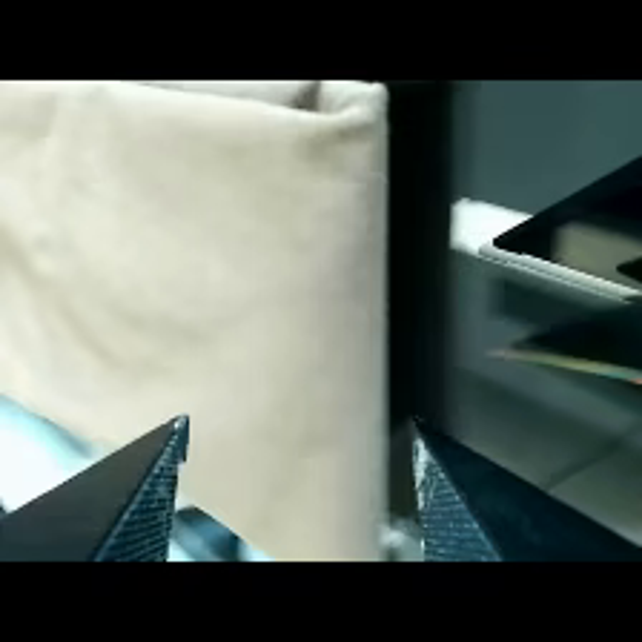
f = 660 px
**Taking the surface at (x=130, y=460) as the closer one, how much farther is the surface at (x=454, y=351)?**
0.9 inches

